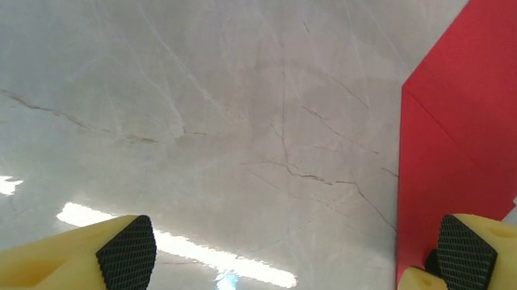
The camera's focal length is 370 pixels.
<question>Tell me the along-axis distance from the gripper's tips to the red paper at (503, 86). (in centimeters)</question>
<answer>11.2 cm</answer>
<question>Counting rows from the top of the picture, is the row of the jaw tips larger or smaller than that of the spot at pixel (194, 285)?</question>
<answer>smaller</answer>
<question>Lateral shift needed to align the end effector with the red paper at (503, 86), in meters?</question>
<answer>right by 0.115 m</answer>
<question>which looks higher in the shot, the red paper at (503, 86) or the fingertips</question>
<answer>the red paper at (503, 86)</answer>
